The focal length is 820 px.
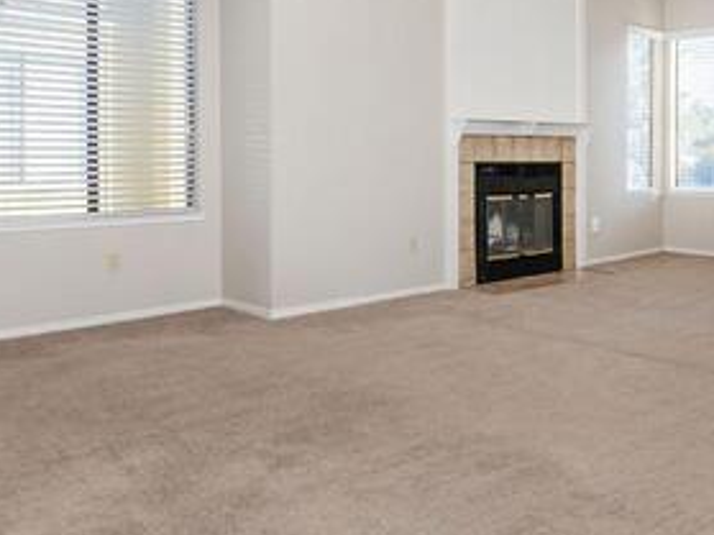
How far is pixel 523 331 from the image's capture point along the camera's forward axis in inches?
187

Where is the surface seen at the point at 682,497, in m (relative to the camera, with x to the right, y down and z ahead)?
(0.98, 0.69, 2.41)

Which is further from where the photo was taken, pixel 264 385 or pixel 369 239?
pixel 369 239

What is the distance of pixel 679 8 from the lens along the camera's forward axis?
7.83 meters

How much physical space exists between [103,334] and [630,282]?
3.83 metres

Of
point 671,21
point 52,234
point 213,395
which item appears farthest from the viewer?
point 671,21

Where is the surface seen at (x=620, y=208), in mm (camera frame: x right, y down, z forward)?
(2586, -573, 7691)

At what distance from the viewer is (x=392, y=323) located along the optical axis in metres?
5.07

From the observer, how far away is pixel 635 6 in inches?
300

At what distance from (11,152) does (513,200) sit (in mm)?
3623

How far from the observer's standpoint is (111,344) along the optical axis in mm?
4785

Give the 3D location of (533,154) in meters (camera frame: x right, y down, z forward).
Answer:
(1.49, -0.95, 6.66)

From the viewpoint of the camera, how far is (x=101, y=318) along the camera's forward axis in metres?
5.36

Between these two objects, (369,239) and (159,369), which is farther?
(369,239)

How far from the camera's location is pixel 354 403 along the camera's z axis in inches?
139

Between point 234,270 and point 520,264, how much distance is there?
2376 mm

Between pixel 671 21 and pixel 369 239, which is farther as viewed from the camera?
pixel 671 21

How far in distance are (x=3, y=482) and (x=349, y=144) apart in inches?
128

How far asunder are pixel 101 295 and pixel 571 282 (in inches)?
135

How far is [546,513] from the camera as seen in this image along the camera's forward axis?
2.38 meters

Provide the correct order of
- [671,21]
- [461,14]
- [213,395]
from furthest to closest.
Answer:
[671,21], [461,14], [213,395]

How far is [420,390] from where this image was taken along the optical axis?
3664 mm

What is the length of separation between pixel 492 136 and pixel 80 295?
316 cm
